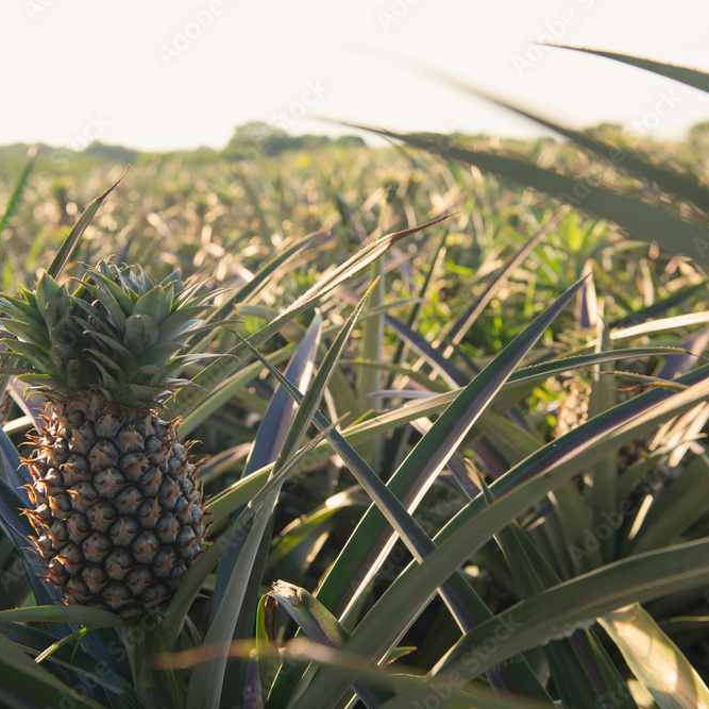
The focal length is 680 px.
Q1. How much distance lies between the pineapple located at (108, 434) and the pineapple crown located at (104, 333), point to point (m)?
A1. approx. 0.07 m

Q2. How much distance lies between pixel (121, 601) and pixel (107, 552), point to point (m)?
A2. approx. 0.04 m

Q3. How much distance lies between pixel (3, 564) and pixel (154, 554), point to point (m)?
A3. approx. 0.27 m

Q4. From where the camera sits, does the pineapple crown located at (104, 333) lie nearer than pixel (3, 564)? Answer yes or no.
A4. yes

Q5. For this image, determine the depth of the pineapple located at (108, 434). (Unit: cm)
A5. approx. 50 cm

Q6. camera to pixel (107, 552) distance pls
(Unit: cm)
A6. approx. 50 cm

